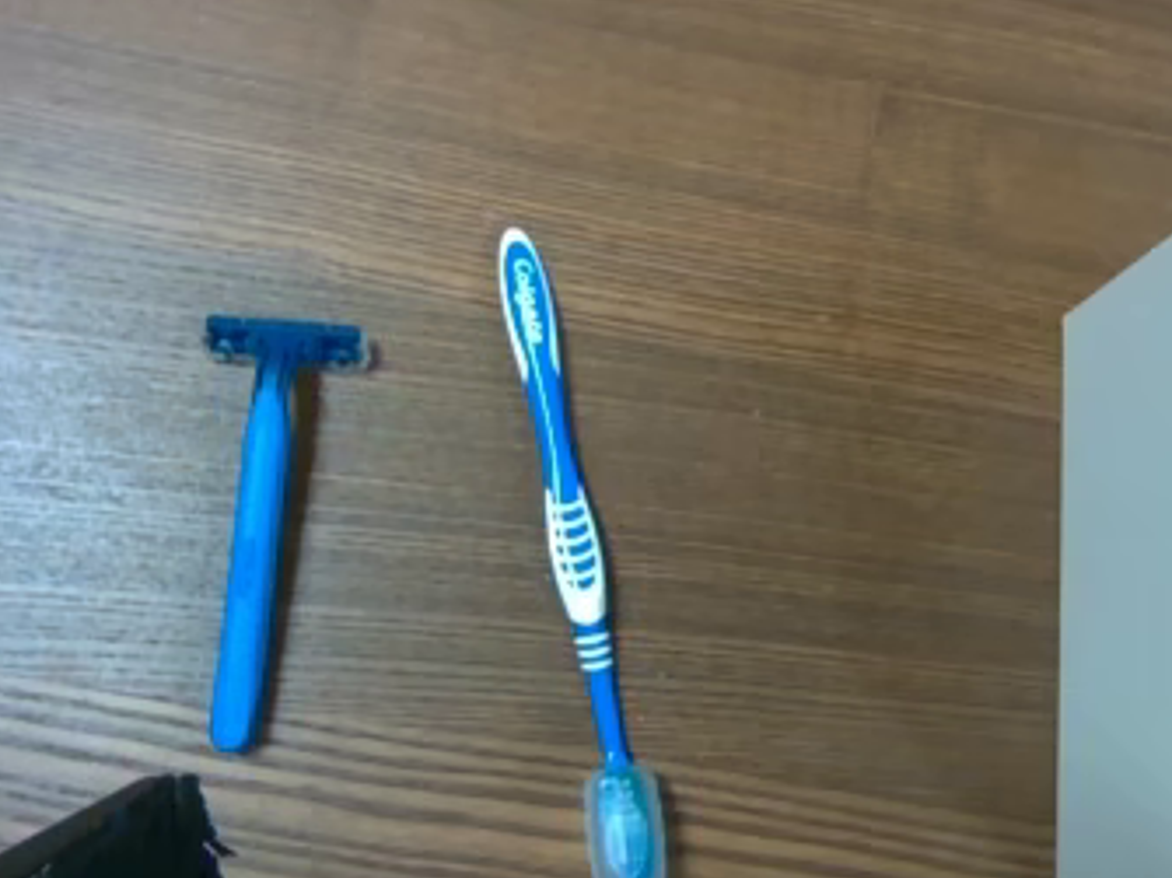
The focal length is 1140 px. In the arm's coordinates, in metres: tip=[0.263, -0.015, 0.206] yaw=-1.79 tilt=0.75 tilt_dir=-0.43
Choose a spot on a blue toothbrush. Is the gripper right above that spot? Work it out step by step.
Blue toothbrush: at (624, 785)
Going straight down, the gripper lands at: (596, 780)
Error right in the picture ≈ 0.007 m
Error up in the picture ≈ 0.000 m
Picture right, in the arm's axes = (cos(yaw), sin(yaw)) = (cos(-1.79), sin(-1.79)) = (-0.217, -0.976)
Picture up, in the arm's axes = (-sin(yaw), cos(yaw)) = (0.976, -0.217)
Move = error right × picture right + error up × picture up = 0.007 × (-0.217, -0.976) + 0.000 × (0.976, -0.217) = (-0.002, -0.007) m
Goal = tip + move = (0.263, -0.015) + (-0.002, -0.007) = (0.261, -0.022) m
Distance to move = √((-0.002)² + (-0.007)²) = 0.007 m
Lined up (within 0.02 m)? 0.007 < 0.02, so yes
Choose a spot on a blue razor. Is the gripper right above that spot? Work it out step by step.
Blue razor: at (288, 344)
Going straight down, the gripper lands at: (596, 780)
Error right in the picture ≈ -0.087 m
Error up in the picture ≈ 0.111 m
Picture right, in the arm's axes = (cos(yaw), sin(yaw)) = (cos(-1.79), sin(-1.79)) = (-0.217, -0.976)
Picture up, in the arm's axes = (-sin(yaw), cos(yaw)) = (0.976, -0.217)
Move = error right × picture right + error up × picture up = -0.087 × (-0.217, -0.976) + 0.111 × (0.976, -0.217) = (0.127, 0.061) m
Goal = tip + move = (0.263, -0.015) + (0.127, 0.061) = (0.390, 0.046) m
Distance to move = √(0.127² + 0.061²) = 0.141 m
Lined up (within 0.02 m)? 0.141 ≥ 0.02, so no
